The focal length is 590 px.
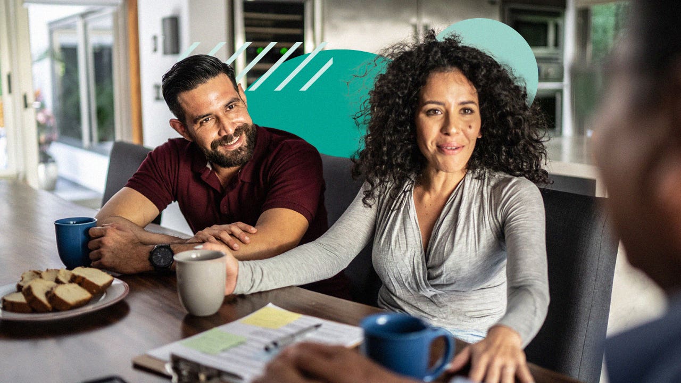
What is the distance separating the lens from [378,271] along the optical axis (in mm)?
1540

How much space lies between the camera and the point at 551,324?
1346 mm

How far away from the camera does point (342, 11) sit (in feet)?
12.6

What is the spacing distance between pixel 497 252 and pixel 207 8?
3105mm

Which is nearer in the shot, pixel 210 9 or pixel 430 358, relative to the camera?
pixel 430 358

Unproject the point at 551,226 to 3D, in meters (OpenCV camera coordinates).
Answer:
(0.49, 0.08, 1.38)

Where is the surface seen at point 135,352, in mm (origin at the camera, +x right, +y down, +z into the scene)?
(-323, 255, 933)

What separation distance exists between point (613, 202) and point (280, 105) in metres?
2.95

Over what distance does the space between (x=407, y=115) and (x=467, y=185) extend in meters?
0.27

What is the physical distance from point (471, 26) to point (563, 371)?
128cm

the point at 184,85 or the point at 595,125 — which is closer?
the point at 595,125

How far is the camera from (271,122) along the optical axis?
3.39m

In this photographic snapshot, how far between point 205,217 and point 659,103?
5.04 ft

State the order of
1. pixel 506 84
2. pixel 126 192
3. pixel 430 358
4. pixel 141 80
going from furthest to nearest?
pixel 141 80
pixel 126 192
pixel 506 84
pixel 430 358

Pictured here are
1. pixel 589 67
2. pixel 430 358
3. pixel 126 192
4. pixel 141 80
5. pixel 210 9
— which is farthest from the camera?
pixel 141 80

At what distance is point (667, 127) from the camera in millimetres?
466

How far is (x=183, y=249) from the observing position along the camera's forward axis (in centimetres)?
142

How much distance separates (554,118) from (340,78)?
1948 millimetres

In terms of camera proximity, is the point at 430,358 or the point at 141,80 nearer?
the point at 430,358

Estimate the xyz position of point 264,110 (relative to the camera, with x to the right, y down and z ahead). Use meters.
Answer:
(-0.44, -0.47, 3.42)

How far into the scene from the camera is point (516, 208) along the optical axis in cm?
131

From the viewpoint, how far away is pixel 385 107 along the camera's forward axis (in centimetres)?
163

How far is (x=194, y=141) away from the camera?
6.22 ft
